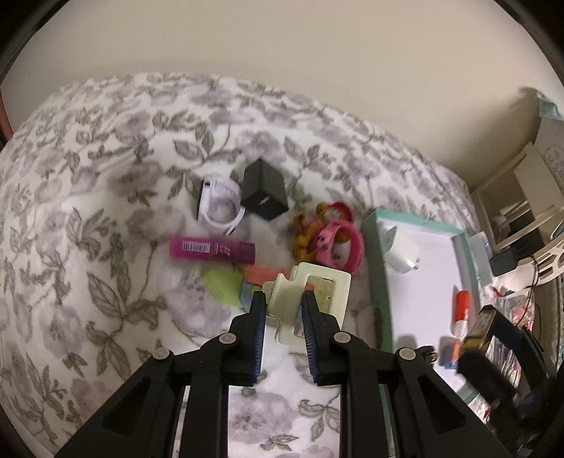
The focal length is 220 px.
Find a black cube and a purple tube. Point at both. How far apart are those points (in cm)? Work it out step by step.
Black cube: pixel (264, 194), depth ~ 19.1 cm
Purple tube: pixel (211, 250), depth ~ 18.7 cm
Gap in the image plane ~ 6.9 cm
Depth gap = 19.1 - 18.7 = 0.4 cm
Total distance = sqrt(gap in the image plane**2 + depth gap**2) = sqrt(6.9**2 + 0.4**2) = 6.9 cm
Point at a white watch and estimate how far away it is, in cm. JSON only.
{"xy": [220, 204], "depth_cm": 21.9}
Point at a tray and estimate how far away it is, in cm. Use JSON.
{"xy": [377, 282], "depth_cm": 21.3}
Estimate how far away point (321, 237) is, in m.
0.189
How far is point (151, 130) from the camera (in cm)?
23.6
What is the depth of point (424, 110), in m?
0.333
